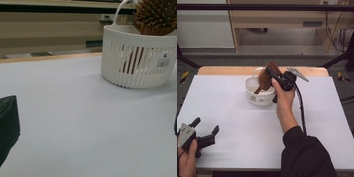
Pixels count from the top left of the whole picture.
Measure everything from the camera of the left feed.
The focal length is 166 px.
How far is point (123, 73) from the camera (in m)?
0.307
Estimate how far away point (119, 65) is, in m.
0.306
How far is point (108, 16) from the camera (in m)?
1.523
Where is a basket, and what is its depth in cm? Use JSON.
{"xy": [142, 57], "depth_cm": 28.3}
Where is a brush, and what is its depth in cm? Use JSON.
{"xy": [159, 14], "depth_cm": 30.0}
